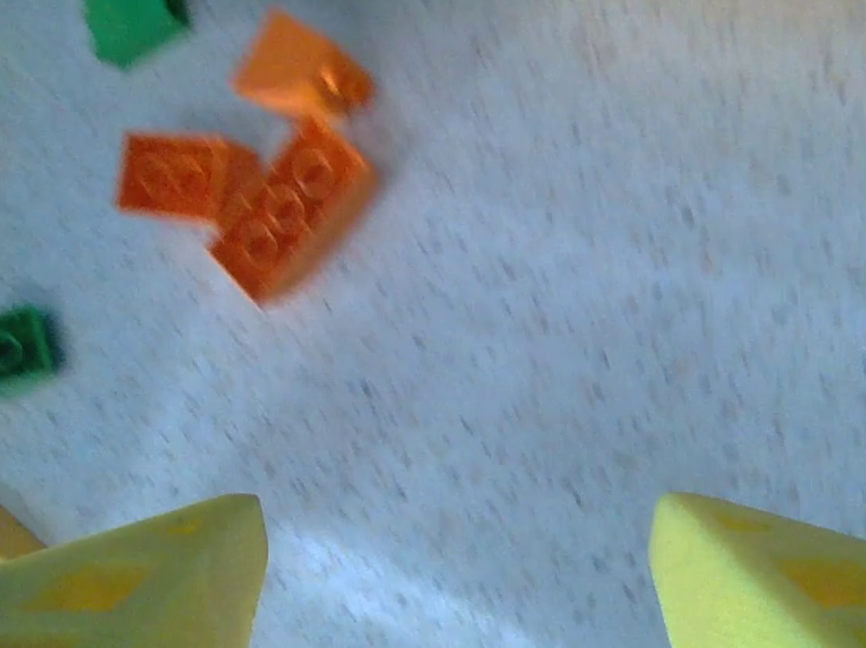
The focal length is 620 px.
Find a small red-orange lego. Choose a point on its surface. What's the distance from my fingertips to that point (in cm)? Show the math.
Where the fingertips would meet: pixel (456, 524), depth ~ 9.3 cm
Small red-orange lego: pixel (321, 182), depth ~ 20.9 cm
Forward = object depth - fingertip depth = 20.9 - 9.3 = 11.6 cm
Right of the fingertips ~ -4.4 cm
Down from the fingertips ~ -7.3 cm
Distance = sqrt(forward**2 + right**2 + down**2) = sqrt(11.6**2 + (-4.4)**2 + (-7.3)**2) = 14.4 cm
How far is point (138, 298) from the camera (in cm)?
25.9
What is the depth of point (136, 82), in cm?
26.6
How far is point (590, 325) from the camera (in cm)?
20.0
